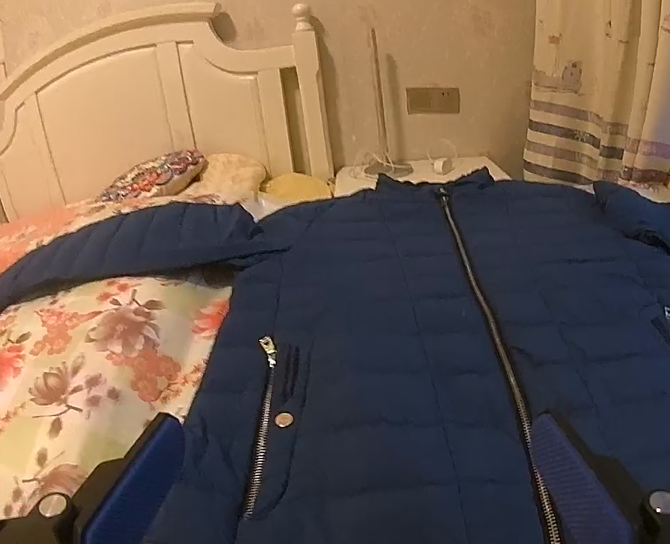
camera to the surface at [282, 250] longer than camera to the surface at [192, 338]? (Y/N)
Y.

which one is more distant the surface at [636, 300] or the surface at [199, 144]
the surface at [199, 144]

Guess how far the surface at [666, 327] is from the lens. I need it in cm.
Around 29.6 centimetres.

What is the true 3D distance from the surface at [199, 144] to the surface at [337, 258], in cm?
It comes to 103.4 centimetres.

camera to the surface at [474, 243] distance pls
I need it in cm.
About 47.5 centimetres.

